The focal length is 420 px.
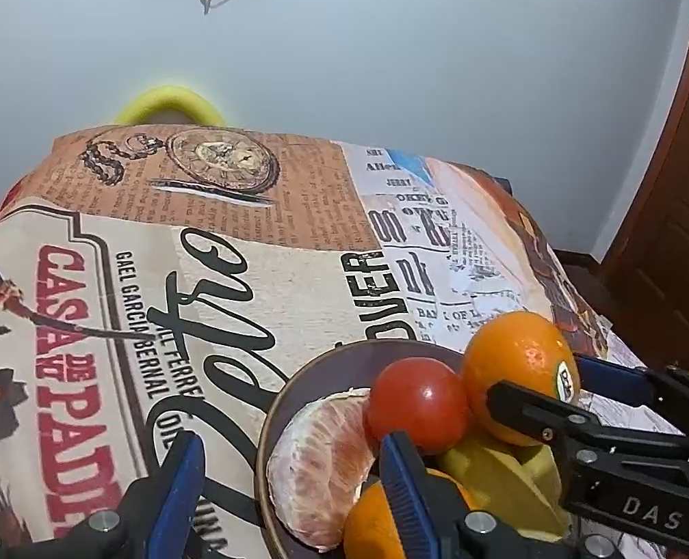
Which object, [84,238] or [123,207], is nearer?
[84,238]

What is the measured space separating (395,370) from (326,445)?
0.151 feet

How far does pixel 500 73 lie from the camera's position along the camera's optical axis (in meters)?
1.278

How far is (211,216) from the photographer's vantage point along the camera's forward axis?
35.8cm

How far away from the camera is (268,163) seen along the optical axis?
1.530 ft

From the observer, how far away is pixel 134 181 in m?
0.350

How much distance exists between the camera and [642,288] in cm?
171.1

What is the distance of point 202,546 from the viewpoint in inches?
5.64

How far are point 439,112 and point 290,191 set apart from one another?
1.061 metres

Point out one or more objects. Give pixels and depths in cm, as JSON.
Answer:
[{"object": "tomato", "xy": [421, 406], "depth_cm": 17.6}]

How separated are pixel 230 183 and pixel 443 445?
33.1 centimetres

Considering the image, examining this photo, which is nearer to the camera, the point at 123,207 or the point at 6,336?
the point at 6,336

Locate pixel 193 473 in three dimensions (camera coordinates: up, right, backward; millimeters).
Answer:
(-49, -38, -94)

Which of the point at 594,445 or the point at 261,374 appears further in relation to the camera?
the point at 261,374

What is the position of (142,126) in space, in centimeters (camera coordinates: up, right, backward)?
(19.0, -23.1, -43.5)

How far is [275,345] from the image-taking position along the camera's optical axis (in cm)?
27.2

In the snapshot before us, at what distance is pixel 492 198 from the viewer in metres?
0.533

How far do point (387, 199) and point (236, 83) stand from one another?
82.9cm
